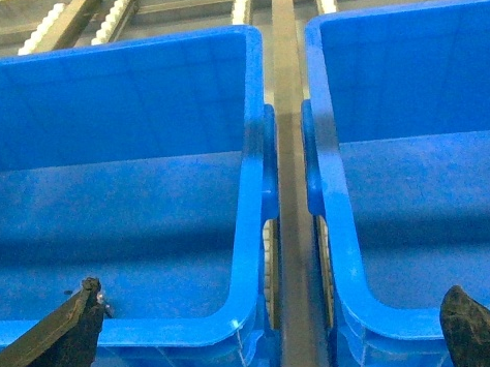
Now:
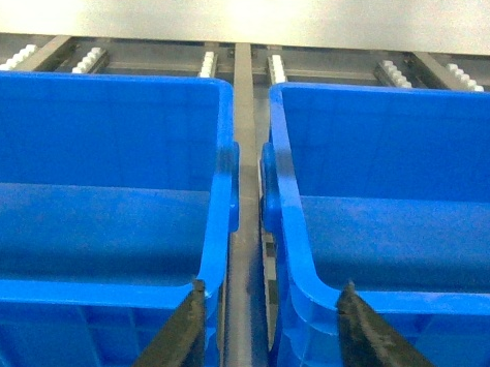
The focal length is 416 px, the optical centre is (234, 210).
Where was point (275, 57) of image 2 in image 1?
out of view
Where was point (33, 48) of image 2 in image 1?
[61, 6]
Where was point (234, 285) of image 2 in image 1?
[286, 263]
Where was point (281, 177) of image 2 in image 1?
[322, 152]
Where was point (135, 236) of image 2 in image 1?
[180, 211]
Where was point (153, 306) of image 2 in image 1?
[178, 344]
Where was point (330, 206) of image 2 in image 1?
[392, 150]
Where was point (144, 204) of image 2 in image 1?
[186, 173]
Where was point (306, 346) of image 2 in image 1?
[363, 357]
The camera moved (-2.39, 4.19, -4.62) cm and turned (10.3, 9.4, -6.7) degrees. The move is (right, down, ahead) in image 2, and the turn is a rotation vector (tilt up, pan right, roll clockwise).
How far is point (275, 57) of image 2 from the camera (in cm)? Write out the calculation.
Same point in image 1: out of view, so can't triangulate
Depth by eye ≈ 102.4 cm
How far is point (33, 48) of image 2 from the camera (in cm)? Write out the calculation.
Same point in image 1: (61, 6)
Lens distortion: small
Without the rotation = (61, 6) rotated by (-10.3, -9.4, 6.7) degrees = (13, 58)
Disparity in x = 13 - 33 = -20 px
Pixels from centre = 13 - 234 = -221 px
Depth = (focal length · move right - pixels from centre · move ahead) / disparity = (416 · (-2.39) - (-221) · (-4.62)) / (-20) = (-994.24 - 1021.02) / (-20) = -2015.26 / (-20) = 100.8 cm
